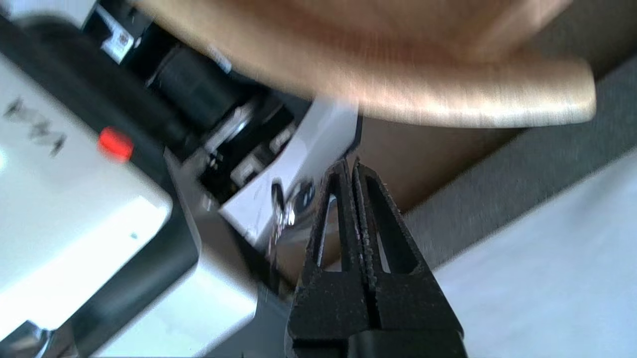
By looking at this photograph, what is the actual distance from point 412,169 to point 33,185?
636 millimetres

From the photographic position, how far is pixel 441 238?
54.2cm

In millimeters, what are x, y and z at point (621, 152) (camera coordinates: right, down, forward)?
(383, -33, 403)

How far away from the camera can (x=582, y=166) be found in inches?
17.10

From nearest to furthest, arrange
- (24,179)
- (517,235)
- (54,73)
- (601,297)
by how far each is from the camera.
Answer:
(24,179) → (54,73) → (601,297) → (517,235)

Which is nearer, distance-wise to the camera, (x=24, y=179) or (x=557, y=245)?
(x=24, y=179)

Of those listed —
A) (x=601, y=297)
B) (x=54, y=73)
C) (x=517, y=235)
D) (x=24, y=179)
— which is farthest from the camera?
(x=517, y=235)

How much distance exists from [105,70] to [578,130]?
2.048 feet

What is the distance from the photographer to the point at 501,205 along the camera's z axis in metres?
0.50

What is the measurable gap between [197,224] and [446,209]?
1.593 ft

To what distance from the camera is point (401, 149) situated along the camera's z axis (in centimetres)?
68.7

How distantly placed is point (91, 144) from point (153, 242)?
0.07m

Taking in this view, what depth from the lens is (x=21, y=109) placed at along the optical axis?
7.03 inches

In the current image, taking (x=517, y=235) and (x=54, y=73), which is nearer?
(x=54, y=73)

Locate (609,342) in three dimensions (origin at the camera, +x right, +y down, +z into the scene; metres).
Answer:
(0.267, 0.150, 0.292)

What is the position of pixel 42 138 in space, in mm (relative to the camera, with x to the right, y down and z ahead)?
(-152, -22, 176)

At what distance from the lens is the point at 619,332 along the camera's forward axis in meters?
0.29

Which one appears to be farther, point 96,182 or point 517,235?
point 517,235

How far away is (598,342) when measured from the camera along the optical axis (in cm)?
29.8

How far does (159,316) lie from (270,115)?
1.291ft

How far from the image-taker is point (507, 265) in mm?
416

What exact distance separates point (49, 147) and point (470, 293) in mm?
462

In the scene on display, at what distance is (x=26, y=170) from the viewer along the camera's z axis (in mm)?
166
